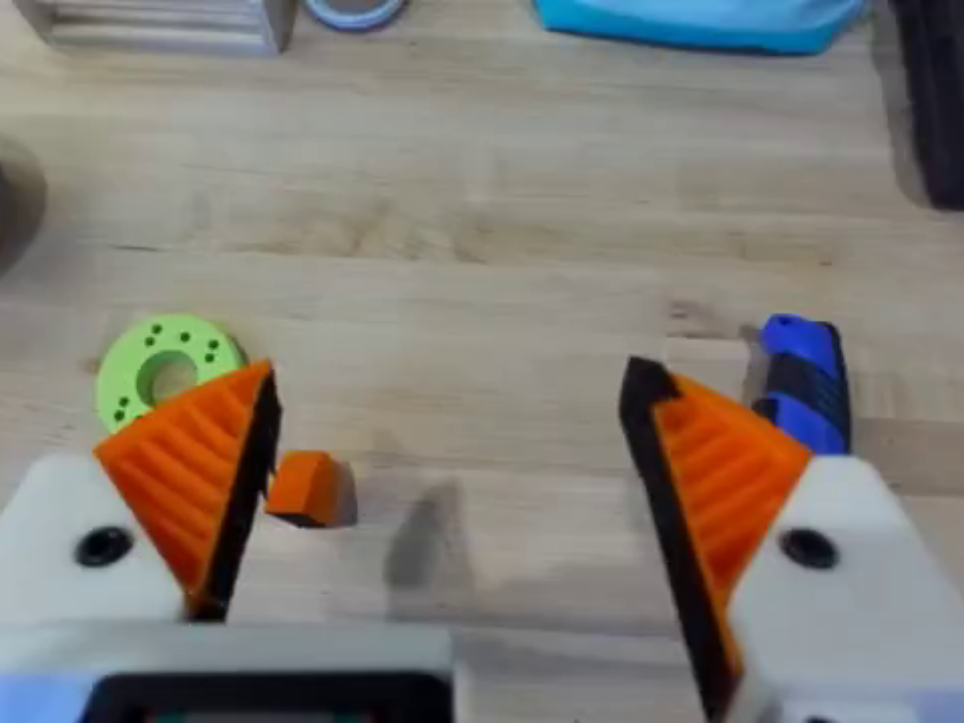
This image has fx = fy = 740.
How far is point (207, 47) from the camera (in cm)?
54.4
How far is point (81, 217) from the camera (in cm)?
50.6
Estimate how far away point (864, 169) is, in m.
0.501
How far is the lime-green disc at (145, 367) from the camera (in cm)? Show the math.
True size ≈ 8.3 cm
Edges: (96, 393), (219, 330)
Size in the image = √((219 − 96)² + (393 − 330)²) = 138 px
Depth = focal length × true size ÷ size in the image = 740 × 8.3 ÷ 138 = 44.5 cm
